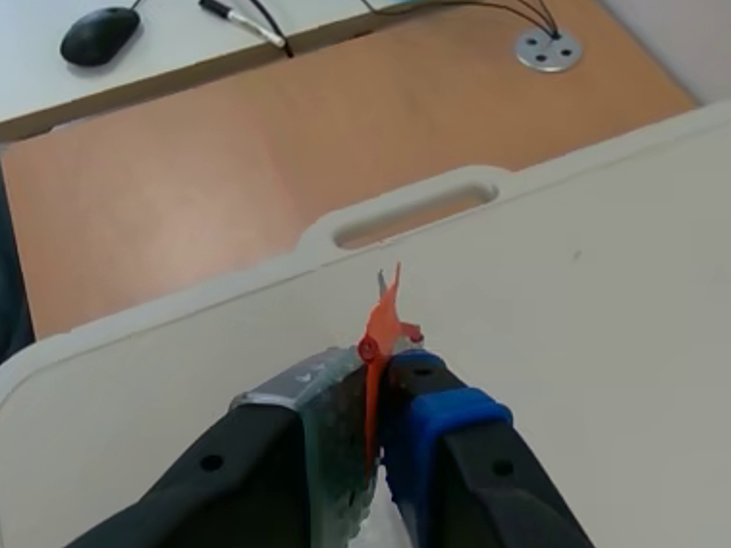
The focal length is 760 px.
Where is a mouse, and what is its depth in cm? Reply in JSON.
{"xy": [101, 31], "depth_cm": 83.4}
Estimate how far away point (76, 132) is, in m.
0.80
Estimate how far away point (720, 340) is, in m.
0.39
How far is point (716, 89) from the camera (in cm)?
76.3
